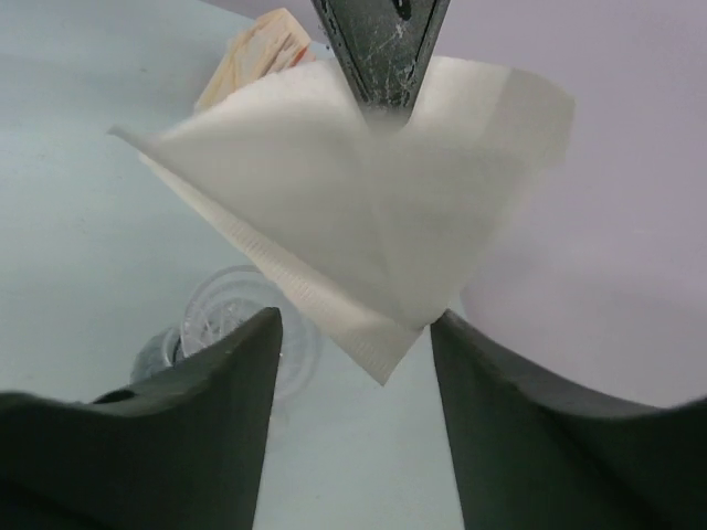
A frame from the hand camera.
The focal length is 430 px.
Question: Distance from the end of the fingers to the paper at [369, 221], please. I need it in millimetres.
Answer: 34

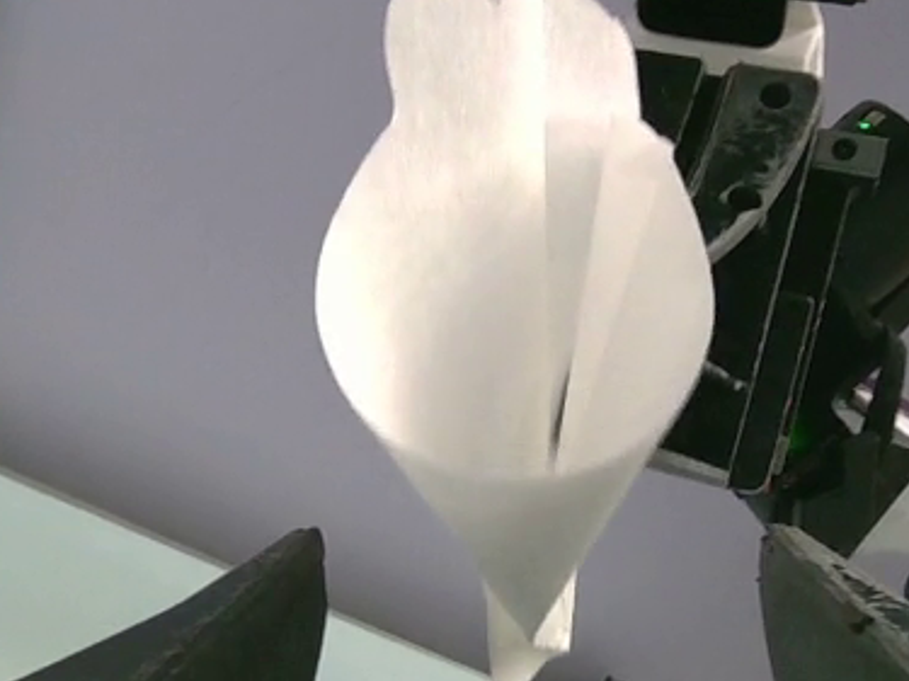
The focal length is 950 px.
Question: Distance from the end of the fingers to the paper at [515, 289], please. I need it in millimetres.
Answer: 45

